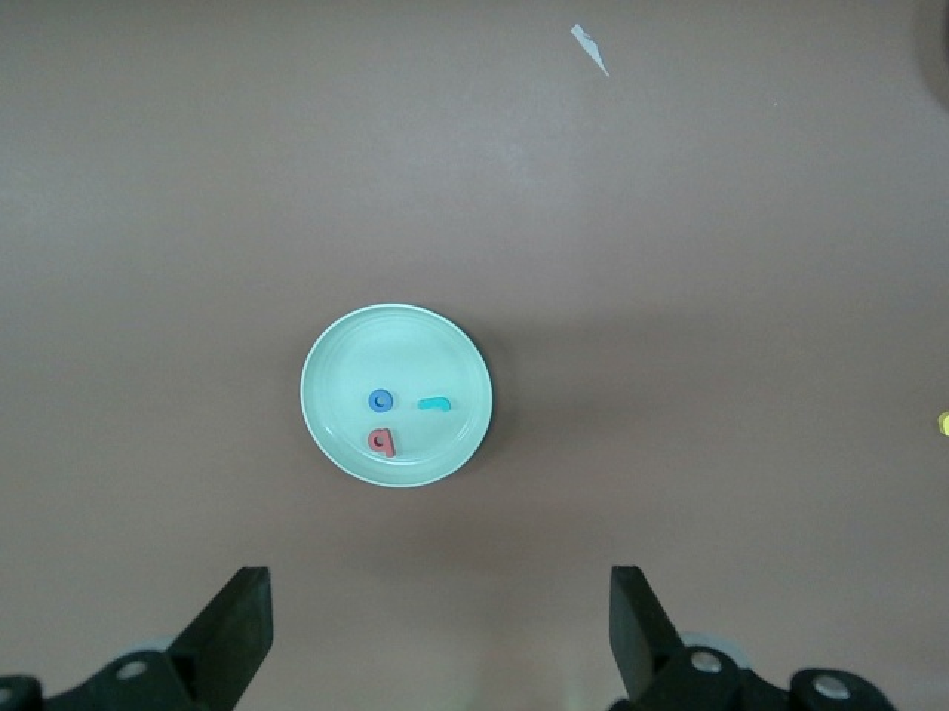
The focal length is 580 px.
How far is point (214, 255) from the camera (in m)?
0.59
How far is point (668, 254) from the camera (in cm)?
57.4
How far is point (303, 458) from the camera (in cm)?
63.9
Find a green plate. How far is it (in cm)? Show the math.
Location: (393, 384)
Opposite edges: (301, 395), (491, 395)
Size in the image = 491 - 301 = 190 px
Actual size: about 19.7 cm
Depth = focal length * actual size / size in the image = 580 * 19.7 / 190 = 60.1 cm
